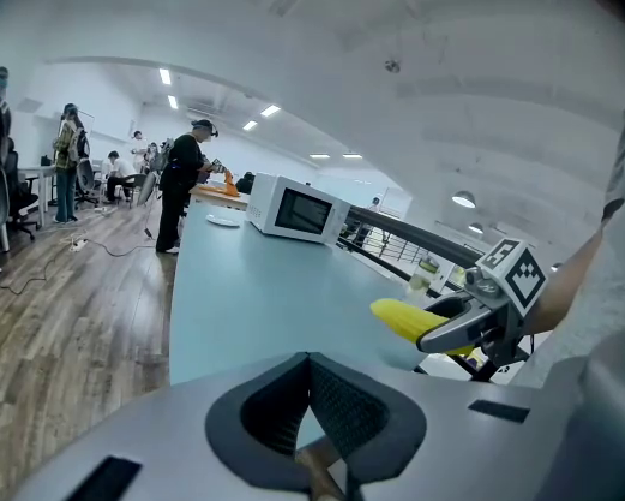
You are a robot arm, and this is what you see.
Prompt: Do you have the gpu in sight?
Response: no

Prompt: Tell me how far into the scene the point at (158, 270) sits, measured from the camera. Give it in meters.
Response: 1.42 m

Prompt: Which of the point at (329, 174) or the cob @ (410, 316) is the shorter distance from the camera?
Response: the cob @ (410, 316)

